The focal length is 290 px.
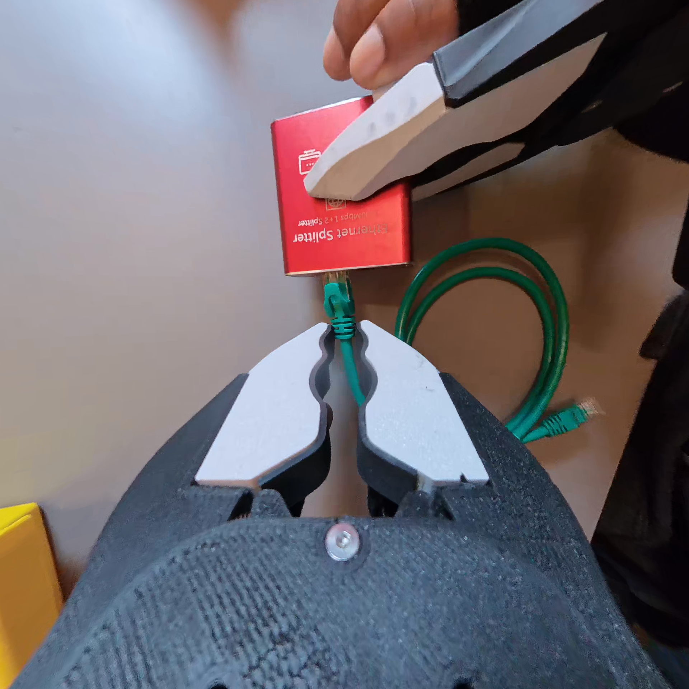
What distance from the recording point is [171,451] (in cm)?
6.9

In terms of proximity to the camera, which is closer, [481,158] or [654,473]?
[481,158]

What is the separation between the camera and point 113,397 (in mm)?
156

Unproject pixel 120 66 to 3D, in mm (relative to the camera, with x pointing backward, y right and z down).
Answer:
(-141, -110, -136)

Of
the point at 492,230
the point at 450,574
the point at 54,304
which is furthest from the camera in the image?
the point at 492,230

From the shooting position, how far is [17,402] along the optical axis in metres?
0.15

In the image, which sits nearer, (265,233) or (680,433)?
(265,233)

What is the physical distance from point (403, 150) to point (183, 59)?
0.456 ft

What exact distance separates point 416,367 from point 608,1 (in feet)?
0.31

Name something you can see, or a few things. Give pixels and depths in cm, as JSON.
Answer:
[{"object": "red switch box", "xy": [343, 209], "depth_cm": 11.8}, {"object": "free plug", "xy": [581, 410], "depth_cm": 19.8}, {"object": "yellow box", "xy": [22, 581], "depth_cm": 12.3}]

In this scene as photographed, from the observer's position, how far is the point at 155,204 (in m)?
0.15

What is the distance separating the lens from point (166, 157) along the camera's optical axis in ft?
0.49

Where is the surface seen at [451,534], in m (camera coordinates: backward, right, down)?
(-0.051, 0.019, 0.033)

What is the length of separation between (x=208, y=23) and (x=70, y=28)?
63 millimetres

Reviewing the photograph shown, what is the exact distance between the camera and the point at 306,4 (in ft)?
0.50

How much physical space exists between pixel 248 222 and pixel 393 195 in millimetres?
85

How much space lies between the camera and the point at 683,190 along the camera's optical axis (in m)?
0.20

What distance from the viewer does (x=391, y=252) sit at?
0.382 ft
